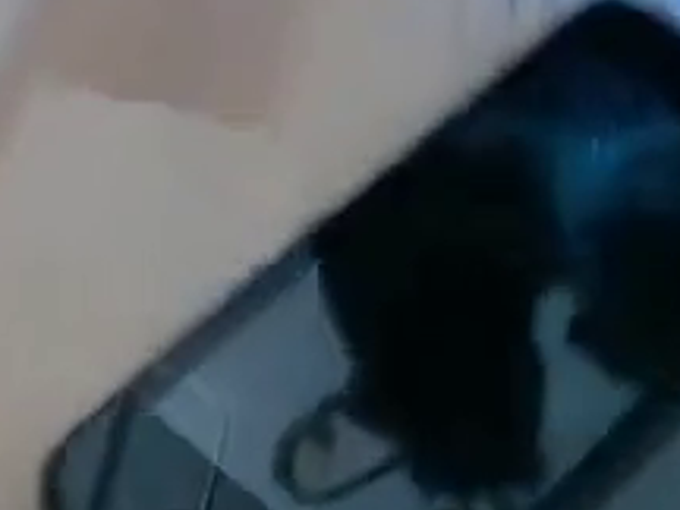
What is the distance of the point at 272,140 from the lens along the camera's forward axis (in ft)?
0.652

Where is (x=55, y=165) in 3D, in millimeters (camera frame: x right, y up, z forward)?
(-52, 16, 183)

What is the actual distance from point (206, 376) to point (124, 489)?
2.3 centimetres

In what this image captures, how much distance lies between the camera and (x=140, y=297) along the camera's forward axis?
16.6cm

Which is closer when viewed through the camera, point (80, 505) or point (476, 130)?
point (80, 505)

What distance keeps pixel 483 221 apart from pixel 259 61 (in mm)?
61

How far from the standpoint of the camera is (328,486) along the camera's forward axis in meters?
0.146

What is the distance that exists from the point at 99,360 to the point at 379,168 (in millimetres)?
69

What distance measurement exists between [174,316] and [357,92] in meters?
0.071

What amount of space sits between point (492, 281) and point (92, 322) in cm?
6.7

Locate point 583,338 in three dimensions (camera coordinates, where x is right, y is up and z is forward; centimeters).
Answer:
(4.0, -1.4, 17.4)

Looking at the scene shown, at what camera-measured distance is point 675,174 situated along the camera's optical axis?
0.649 feet

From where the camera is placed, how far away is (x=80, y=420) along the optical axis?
0.483 ft

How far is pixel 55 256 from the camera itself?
0.553 feet

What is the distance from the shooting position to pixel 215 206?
18.4 cm

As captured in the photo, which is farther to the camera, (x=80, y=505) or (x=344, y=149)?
(x=344, y=149)

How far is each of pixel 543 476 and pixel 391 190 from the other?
58 mm

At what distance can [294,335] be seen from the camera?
0.162 metres

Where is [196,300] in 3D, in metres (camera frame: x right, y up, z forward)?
(-0.024, -0.008, 0.168)

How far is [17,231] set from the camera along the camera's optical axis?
0.171 metres
